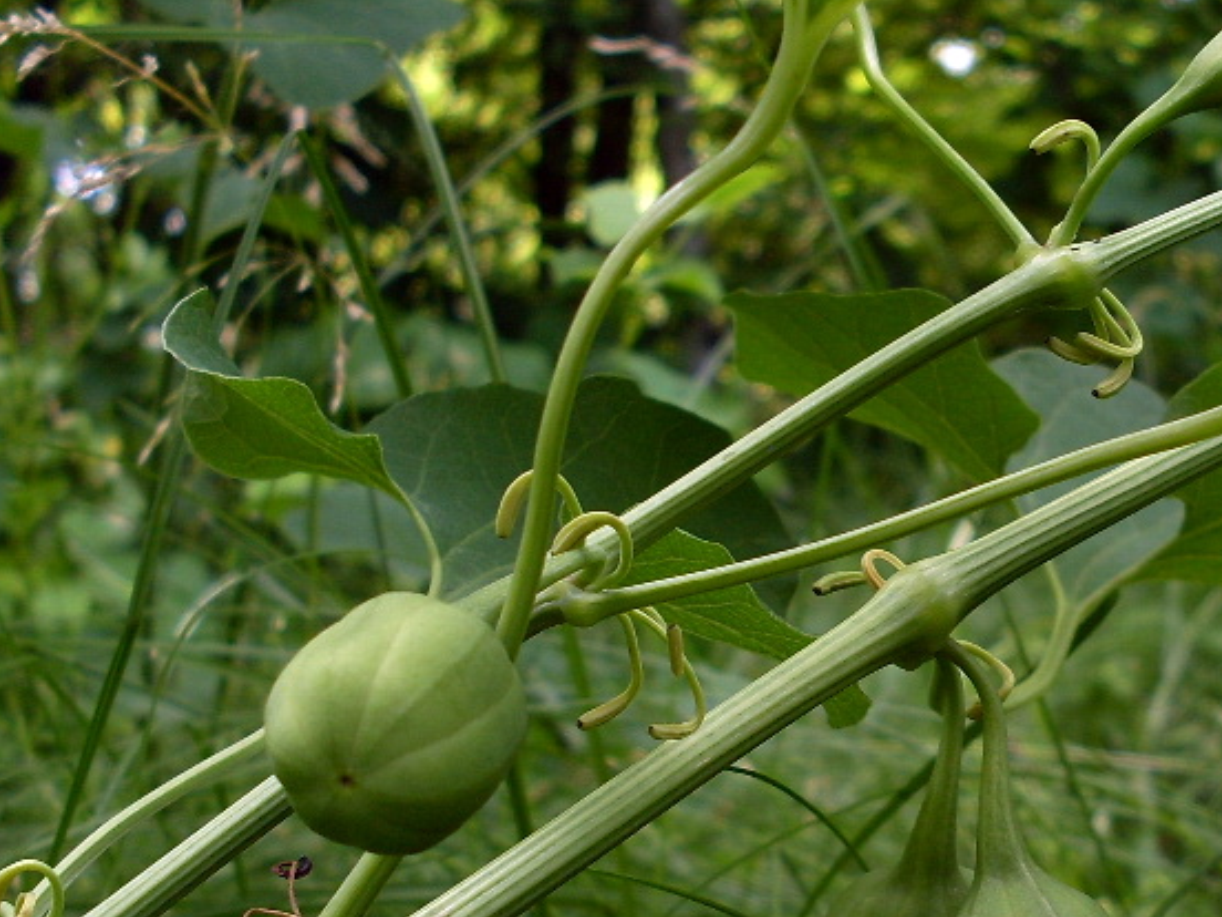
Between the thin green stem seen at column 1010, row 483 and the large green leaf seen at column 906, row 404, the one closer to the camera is the thin green stem.
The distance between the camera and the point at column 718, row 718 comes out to 256 mm.
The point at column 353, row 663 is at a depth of 229 mm.
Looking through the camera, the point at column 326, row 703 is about 229 mm away.
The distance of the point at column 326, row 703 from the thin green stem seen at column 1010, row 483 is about 68 mm.
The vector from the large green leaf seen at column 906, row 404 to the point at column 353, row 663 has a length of 119 mm.
